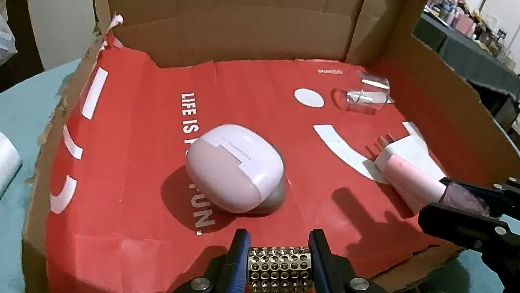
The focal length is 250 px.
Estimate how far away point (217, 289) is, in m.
0.07
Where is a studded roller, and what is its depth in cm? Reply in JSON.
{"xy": [279, 271], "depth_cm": 10.3}
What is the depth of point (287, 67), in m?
0.27
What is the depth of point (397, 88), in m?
0.28
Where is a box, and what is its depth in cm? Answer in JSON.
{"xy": [240, 18], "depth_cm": 22.0}
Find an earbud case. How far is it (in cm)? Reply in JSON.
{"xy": [236, 174], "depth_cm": 11.9}
